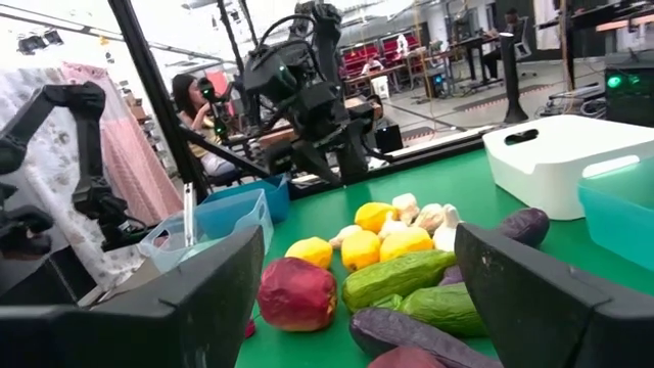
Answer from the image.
Prompt: Numbering them 1 and 2 from the left in this photo, which gets number 1, the red apple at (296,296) or the cucumber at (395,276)?
Response: the red apple

Prompt: If the cucumber and the garlic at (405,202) were lined up directly in front of the lens without changing how far each is from it, which would be at least partly hidden, the cucumber or the garlic?
Response: the garlic

Prompt: If the cucumber tows the red apple behind it, which way is the pair heading in the image, right or left?
Response: right

Prompt: Measuring distance in pixels from the image's bottom edge, which of the garlic or the cucumber is closer?
Response: the cucumber

